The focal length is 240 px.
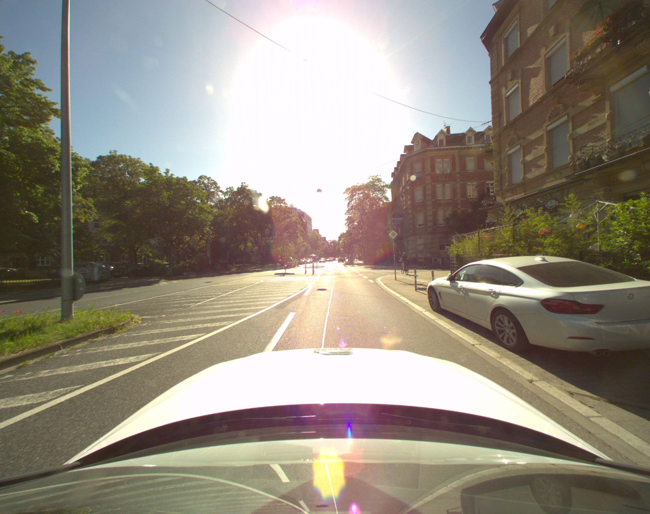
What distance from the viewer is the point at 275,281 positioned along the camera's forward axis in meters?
15.9

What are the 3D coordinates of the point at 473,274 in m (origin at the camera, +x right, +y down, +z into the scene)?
(2.97, 0.38, 5.03)

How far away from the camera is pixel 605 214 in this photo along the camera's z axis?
6537mm

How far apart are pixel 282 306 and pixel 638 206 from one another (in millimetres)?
9163

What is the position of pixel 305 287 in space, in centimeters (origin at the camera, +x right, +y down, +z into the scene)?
(-121, 158, 1209)

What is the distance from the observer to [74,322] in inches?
196

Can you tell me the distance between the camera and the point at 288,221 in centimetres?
4726

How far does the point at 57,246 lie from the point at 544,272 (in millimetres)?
24028

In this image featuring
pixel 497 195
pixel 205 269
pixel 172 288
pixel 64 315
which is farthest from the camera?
pixel 205 269

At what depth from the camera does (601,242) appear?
7599 millimetres

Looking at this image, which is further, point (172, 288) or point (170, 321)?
point (172, 288)

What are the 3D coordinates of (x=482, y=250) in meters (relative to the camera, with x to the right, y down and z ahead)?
(7.67, -0.26, 12.19)

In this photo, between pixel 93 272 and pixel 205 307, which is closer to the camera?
pixel 205 307

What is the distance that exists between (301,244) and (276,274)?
4942 cm

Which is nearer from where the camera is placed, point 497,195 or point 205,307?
point 205,307

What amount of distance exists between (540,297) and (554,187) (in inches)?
463

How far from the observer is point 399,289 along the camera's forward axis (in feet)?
35.9

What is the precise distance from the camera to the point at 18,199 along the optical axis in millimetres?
14085

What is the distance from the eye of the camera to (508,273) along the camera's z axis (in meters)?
4.13

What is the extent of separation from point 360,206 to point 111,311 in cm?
4977

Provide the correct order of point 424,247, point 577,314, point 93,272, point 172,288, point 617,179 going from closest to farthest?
point 577,314
point 617,179
point 172,288
point 93,272
point 424,247

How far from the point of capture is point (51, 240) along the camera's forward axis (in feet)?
52.3

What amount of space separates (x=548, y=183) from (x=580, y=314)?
40.8ft
